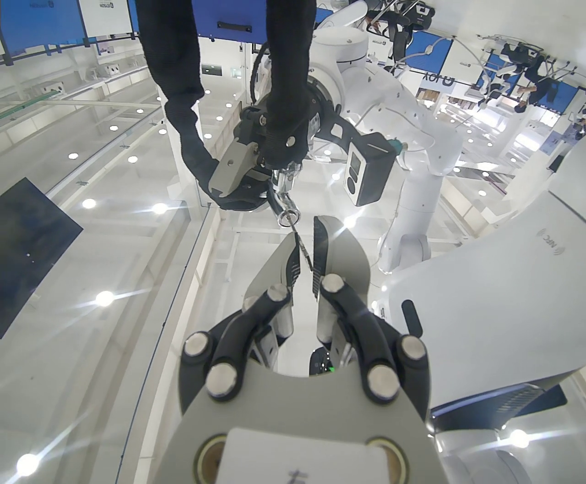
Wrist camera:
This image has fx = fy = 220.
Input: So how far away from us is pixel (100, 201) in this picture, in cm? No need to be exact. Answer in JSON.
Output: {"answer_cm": 432}
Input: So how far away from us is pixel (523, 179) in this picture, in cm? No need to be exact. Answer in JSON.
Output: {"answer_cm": 348}
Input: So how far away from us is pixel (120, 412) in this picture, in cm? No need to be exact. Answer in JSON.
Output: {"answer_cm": 281}
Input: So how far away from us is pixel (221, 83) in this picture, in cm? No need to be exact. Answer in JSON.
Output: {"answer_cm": 635}
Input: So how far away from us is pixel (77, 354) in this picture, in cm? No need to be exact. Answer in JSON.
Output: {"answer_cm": 303}
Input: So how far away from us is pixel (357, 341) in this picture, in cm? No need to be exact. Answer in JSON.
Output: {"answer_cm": 7}
